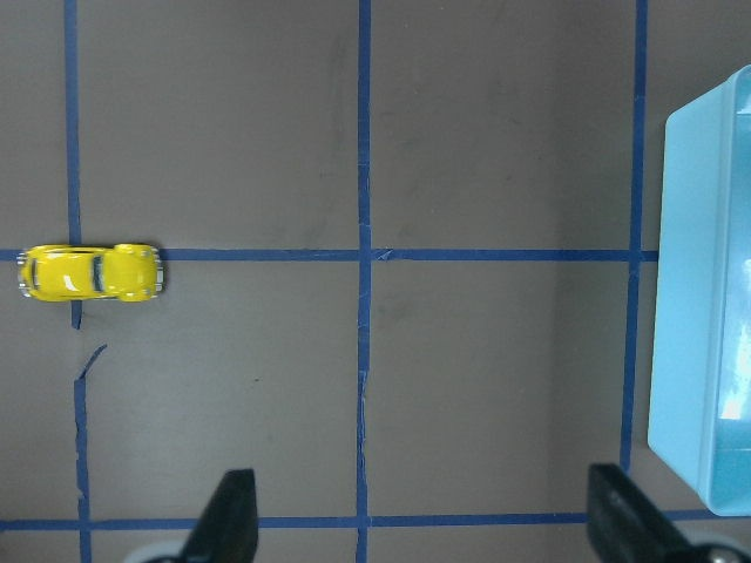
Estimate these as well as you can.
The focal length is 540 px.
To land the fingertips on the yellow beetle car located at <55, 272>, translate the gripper 11 in left, 2 in up and 11 in forward.
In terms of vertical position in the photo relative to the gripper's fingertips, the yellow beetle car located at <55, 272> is further up.
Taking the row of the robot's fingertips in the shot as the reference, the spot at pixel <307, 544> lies below it.
